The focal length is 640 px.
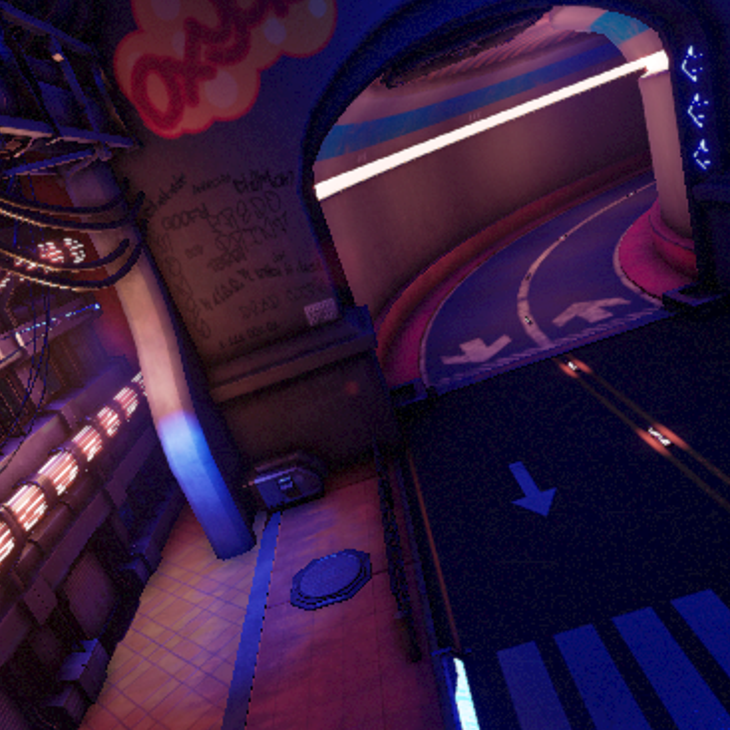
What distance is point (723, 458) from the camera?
14.4m

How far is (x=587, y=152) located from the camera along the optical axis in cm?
5677

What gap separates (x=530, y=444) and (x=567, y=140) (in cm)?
4449

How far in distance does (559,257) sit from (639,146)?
27.0 metres

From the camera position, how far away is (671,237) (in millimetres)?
28361

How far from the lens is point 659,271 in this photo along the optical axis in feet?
94.6

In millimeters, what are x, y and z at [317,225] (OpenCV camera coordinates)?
(-1568, -4374, 21436)

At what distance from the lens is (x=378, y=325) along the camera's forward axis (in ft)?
105

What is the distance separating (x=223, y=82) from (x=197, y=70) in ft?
2.32

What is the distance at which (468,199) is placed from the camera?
1913 inches

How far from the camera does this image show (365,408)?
20.0 meters

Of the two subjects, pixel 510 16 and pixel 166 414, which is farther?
pixel 510 16

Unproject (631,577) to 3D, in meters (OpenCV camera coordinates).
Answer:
(5.07, 4.10, 11.76)

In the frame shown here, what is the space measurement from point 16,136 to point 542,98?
163ft

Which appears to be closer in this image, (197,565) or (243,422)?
(197,565)

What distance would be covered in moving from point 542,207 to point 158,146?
41292mm

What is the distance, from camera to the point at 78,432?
16717mm

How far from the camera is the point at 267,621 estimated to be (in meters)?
13.9

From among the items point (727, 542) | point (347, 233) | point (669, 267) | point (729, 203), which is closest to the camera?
point (727, 542)

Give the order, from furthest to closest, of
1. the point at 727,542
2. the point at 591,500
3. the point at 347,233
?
the point at 347,233 > the point at 591,500 > the point at 727,542

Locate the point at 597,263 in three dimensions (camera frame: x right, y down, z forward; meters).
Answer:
(12.13, -5.04, 34.26)

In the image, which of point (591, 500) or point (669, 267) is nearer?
point (591, 500)

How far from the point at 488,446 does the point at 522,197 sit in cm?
3865
